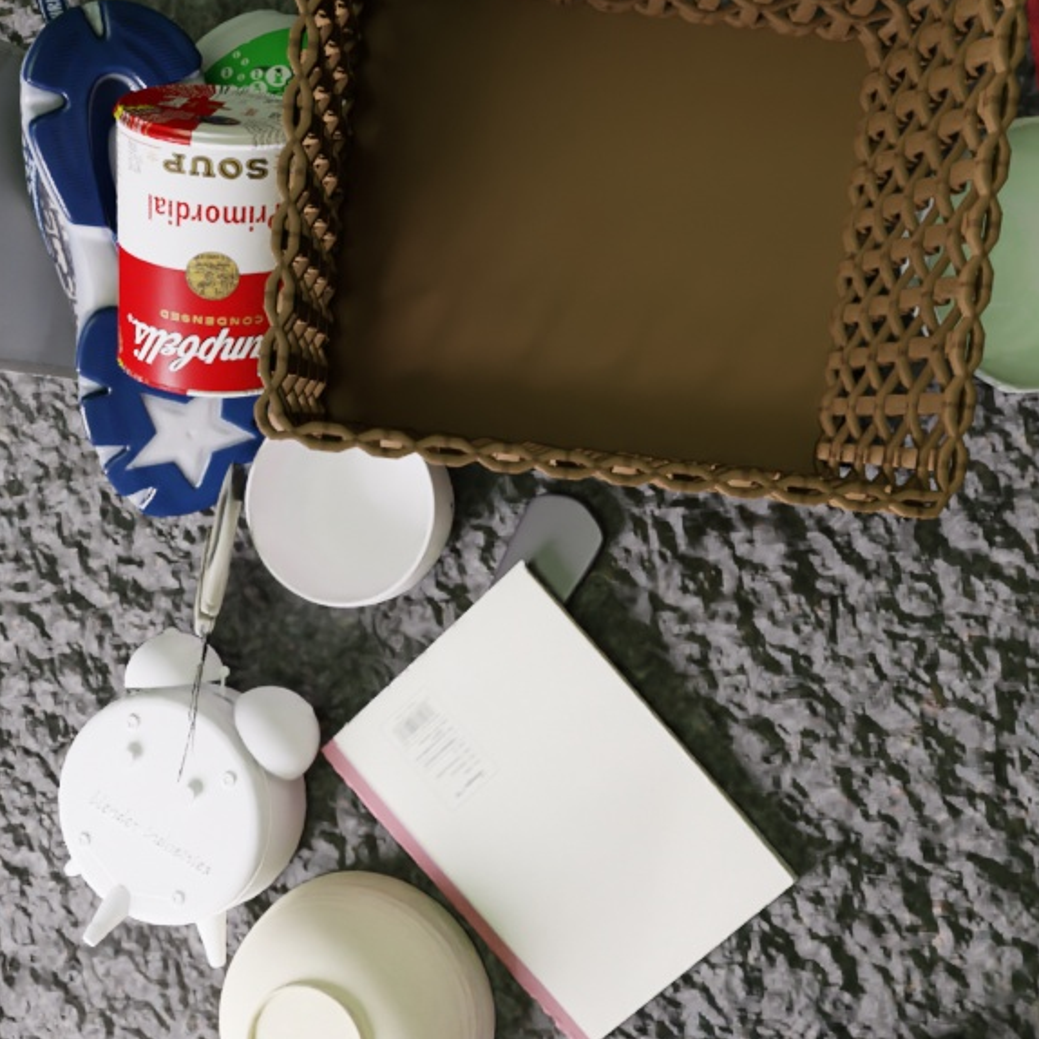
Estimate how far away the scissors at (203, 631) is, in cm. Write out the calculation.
Opposite edges: (237, 469), (175, 779)
Physical size across the view ≈ 16.0 cm
Apparent size = √((237 − 175)² + (779 − 469)²) = 316 px
Focal length ≈ 1660 px
Depth = focal length × physical size / apparent size = 1660 × 16.0 / 316 = 84.1 cm
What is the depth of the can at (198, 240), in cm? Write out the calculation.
Opposite edges: (198, 82), (198, 396)
Physical size across the view ≈ 14.0 cm
Apparent size = 396 − 82 = 314 px
Depth = focal length × physical size / apparent size = 1660 × 14.0 / 314 = 74.0 cm
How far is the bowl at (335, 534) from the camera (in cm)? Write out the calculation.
Opposite edges: (245, 521), (452, 521)
Physical size across the view ≈ 10.6 cm
Apparent size = 452 − 245 = 207 px
Depth = focal length × physical size / apparent size = 1660 × 10.6 / 207 = 85.0 cm
